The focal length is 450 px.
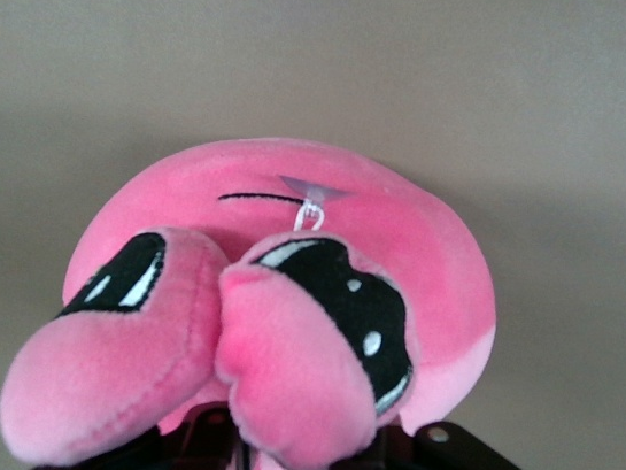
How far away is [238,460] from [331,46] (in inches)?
7.77

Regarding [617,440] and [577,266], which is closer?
[577,266]

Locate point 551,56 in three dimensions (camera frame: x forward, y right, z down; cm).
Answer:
(22.8, 12.7, -9.5)

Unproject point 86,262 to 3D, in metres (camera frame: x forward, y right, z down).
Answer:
(0.246, -0.122, 0.015)

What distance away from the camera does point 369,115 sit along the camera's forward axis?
0.791 feet

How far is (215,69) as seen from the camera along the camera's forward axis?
23.8cm

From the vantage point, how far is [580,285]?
26.5 cm

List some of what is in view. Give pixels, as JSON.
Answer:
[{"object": "toy", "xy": [422, 247]}]

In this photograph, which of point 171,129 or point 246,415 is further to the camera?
point 171,129

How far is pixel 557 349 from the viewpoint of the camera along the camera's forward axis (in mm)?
278

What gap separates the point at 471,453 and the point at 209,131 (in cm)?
20.4

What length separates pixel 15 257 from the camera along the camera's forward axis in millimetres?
276

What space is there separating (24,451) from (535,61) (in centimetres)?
26.3

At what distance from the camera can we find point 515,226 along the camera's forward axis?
0.26 metres

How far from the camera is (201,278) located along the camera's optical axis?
0.14 m

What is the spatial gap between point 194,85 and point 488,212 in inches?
7.07

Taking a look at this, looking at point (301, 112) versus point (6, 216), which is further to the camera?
point (6, 216)

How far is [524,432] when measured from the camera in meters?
0.30
